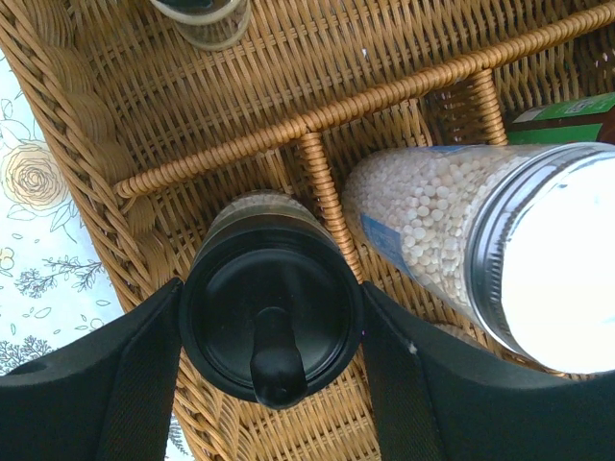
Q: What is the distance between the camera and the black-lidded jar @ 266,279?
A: 0.128 m
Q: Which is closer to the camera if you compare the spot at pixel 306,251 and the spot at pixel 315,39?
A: The spot at pixel 306,251
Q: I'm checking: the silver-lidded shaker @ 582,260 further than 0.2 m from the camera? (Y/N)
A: N
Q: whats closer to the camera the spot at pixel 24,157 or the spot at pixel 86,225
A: The spot at pixel 86,225
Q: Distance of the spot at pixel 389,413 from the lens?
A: 0.107 m
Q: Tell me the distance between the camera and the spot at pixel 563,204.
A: 0.097 m
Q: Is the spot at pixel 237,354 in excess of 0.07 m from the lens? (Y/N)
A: Y
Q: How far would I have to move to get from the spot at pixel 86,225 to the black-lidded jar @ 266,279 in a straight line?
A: 0.096 m
